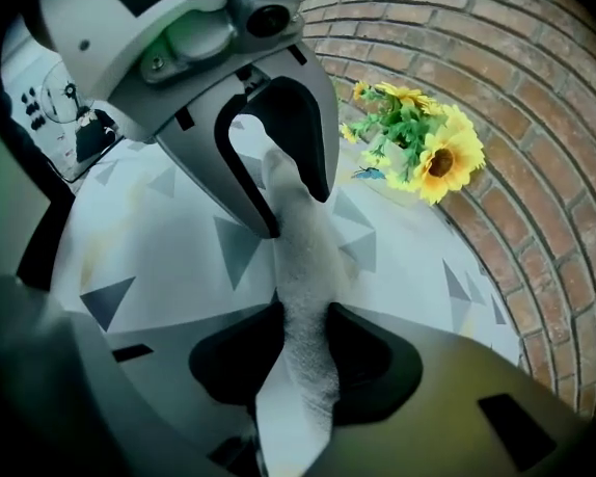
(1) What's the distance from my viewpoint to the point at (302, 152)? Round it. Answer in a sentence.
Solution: The camera sees the point at (302, 152) at a depth of 0.11 m.
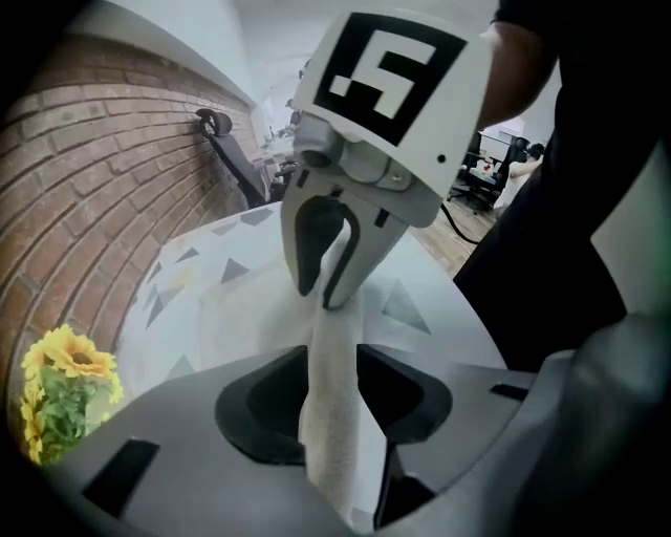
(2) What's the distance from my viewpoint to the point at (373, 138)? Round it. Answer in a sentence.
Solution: The camera sees the point at (373, 138) at a depth of 0.07 m.
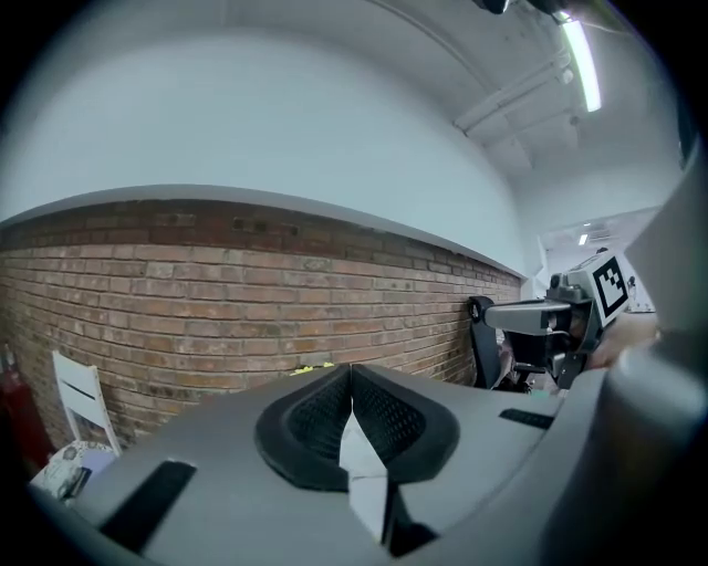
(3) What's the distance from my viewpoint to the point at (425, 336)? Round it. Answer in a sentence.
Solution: The camera sees the point at (425, 336) at a depth of 0.80 m.
